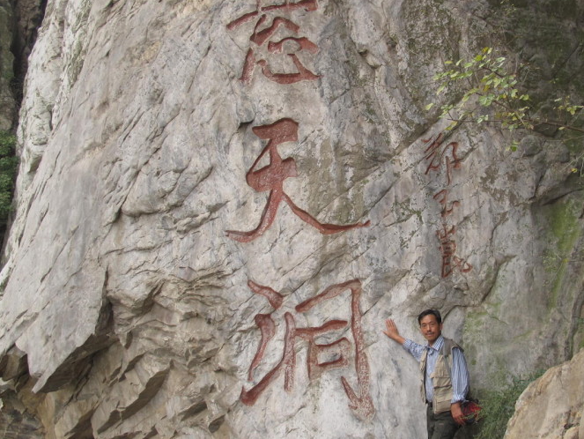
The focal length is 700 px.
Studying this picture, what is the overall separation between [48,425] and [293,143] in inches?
186

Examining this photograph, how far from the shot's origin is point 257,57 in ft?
22.3

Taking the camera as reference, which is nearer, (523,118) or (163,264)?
(523,118)

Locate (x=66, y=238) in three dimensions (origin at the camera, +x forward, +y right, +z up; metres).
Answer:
(7.48, -2.31, -0.20)

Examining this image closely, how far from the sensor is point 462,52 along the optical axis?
6.55 meters

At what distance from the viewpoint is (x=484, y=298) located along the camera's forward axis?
19.9 feet

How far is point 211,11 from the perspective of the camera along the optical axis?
7081mm

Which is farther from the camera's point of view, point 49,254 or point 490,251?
point 49,254

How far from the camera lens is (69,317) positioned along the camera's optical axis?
715 cm

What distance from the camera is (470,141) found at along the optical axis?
6.35 meters

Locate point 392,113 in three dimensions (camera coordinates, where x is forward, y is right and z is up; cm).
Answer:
(648, 93, 98)

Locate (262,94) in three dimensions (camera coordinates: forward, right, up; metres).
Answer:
(6.68, -0.27, 1.16)

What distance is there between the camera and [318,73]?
6.62 m

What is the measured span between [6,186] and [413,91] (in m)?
8.38

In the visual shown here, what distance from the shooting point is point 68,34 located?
33.1 feet

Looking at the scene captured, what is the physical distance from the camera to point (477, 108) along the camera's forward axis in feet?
20.9

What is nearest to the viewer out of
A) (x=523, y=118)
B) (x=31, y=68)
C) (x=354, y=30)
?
(x=523, y=118)

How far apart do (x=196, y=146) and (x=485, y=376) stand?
3365 millimetres

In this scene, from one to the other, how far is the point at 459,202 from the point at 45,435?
7.50 metres

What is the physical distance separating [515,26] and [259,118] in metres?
2.60

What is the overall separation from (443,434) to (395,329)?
3.37 feet

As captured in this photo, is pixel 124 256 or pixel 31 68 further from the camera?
pixel 31 68

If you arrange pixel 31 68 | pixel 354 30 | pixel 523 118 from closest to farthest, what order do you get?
pixel 523 118, pixel 354 30, pixel 31 68
